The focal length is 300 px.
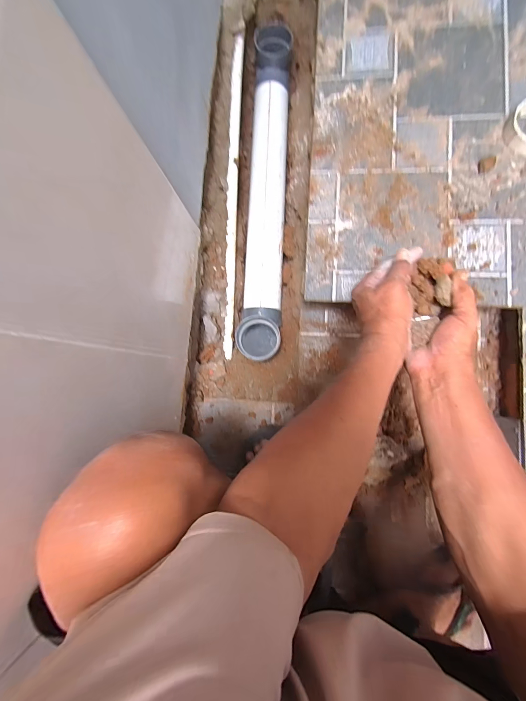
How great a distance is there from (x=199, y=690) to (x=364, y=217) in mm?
629

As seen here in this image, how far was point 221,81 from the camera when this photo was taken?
2.288ft

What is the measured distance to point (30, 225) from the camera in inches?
8.98

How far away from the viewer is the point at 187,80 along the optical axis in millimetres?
496

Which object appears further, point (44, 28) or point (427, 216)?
point (427, 216)

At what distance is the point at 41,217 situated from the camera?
23.8 cm

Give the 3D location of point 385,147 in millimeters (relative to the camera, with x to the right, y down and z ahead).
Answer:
(232, -385, 574)

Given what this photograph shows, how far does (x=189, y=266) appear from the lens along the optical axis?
54.1 cm

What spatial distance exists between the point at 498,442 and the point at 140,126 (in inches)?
22.49

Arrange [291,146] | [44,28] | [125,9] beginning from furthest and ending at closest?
[291,146]
[125,9]
[44,28]

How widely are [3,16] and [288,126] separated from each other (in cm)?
72.5

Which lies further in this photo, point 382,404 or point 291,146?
point 291,146

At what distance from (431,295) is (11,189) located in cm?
43.2

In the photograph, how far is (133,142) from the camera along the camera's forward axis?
1.110ft

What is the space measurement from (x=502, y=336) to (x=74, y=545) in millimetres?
715

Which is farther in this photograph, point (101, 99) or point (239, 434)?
point (239, 434)

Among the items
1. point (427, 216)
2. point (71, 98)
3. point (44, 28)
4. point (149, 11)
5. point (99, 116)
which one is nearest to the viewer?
point (44, 28)

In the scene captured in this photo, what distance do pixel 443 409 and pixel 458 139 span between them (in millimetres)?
525

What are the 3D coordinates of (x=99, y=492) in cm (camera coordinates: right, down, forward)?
(-11.6, 10.1, 21.5)

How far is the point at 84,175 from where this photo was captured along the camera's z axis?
27.5 cm

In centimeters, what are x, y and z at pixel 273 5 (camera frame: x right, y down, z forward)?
(2.5, -84.2, 73.9)

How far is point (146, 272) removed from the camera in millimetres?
398

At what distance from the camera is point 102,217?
0.30 meters
